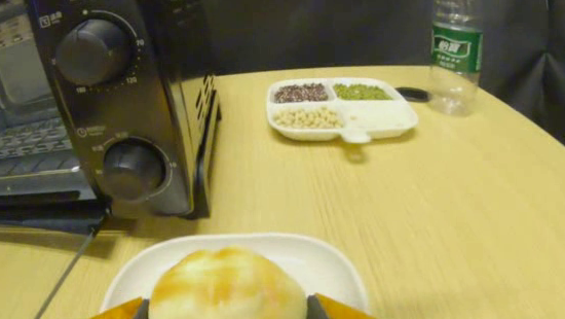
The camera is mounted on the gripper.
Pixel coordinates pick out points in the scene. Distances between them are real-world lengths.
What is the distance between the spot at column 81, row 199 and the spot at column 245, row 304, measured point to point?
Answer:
14.9 cm.
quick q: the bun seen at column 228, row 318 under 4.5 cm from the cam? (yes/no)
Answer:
No.
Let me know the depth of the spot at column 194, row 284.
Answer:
12.0 cm.
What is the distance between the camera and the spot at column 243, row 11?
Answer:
55.0 cm.
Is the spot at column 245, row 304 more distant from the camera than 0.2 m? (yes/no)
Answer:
No.
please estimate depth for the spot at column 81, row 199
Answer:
19.2 cm.
